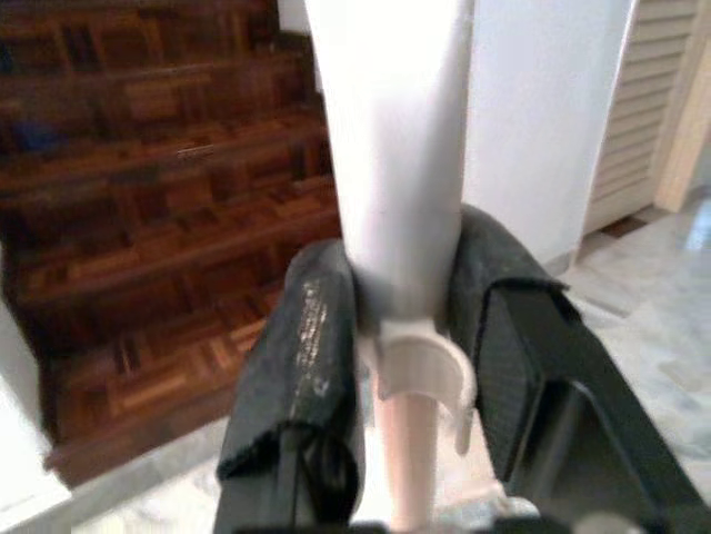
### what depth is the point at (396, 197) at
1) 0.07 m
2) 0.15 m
1

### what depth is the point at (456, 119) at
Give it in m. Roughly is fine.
0.07 m

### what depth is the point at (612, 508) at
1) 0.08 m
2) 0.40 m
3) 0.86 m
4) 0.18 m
1

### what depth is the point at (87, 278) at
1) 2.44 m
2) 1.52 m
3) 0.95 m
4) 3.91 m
3

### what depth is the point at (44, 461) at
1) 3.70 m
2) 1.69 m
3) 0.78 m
3

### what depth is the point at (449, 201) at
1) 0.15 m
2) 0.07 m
2

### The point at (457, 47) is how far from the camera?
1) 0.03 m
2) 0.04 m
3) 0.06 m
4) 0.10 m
3

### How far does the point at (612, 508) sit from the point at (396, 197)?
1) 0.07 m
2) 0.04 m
1

